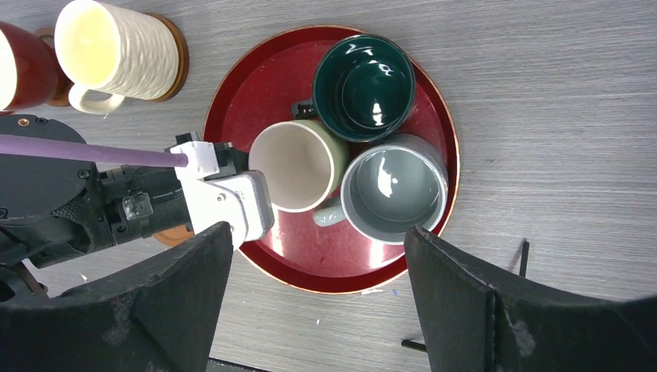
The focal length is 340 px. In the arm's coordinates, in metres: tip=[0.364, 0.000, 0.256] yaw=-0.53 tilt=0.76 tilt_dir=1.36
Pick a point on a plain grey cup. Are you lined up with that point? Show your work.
Plain grey cup: at (393, 191)
Where the gripper would land if it went straight down: (382, 174)
Error right in the picture ≈ 0.012 m
Error up in the picture ≈ -0.018 m
Picture right, in the arm's axes = (cos(yaw), sin(yaw)) = (cos(-0.53), sin(-0.53)) = (0.863, -0.506)
Picture up, in the arm's axes = (-sin(yaw), cos(yaw)) = (0.506, 0.863)
Move = error right × picture right + error up × picture up = 0.012 × (0.863, -0.506) + (-0.018) × (0.506, 0.863) = (0.001, -0.022) m
New position = tip + move = (0.364, 0.000) + (0.001, -0.022) = (0.365, -0.022) m
Distance to move = √(0.001² + (-0.022)²) = 0.022 m
Lined up (within 0.02 m)? 0.022 ≥ 0.02, so no
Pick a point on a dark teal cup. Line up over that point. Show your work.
Dark teal cup: at (363, 83)
Where the gripper would land if it went straight down: (382, 174)
Error right in the picture ≈ -0.021 m
Error up in the picture ≈ 0.098 m
Picture right, in the arm's axes = (cos(yaw), sin(yaw)) = (cos(-0.53), sin(-0.53)) = (0.863, -0.506)
Picture up, in the arm's axes = (-sin(yaw), cos(yaw)) = (0.506, 0.863)
Move = error right × picture right + error up × picture up = -0.021 × (0.863, -0.506) + 0.098 × (0.506, 0.863) = (0.031, 0.095) m
New position = tip + move = (0.364, 0.000) + (0.031, 0.095) = (0.395, 0.095) m
Distance to move = √(0.031² + 0.095²) = 0.100 m
Lined up to begin with (within 0.02 m)? 0.100 ≥ 0.02, so no
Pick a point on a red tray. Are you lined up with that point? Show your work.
Red tray: at (325, 260)
Where the gripper would land if it went straight down: (382, 174)
Error right in the picture ≈ -0.071 m
Error up in the picture ≈ -0.111 m
Picture right, in the arm's axes = (cos(yaw), sin(yaw)) = (cos(-0.53), sin(-0.53)) = (0.863, -0.506)
Picture up, in the arm's axes = (-sin(yaw), cos(yaw)) = (0.506, 0.863)
Move = error right × picture right + error up × picture up = -0.071 × (0.863, -0.506) + (-0.111) × (0.506, 0.863) = (-0.117, -0.060) m
New position = tip + move = (0.364, 0.000) + (-0.117, -0.060) = (0.247, -0.060) m
Distance to move = √((-0.117)² + (-0.060)²) = 0.131 m
Lined up (within 0.02 m)? 0.131 ≥ 0.02, so no
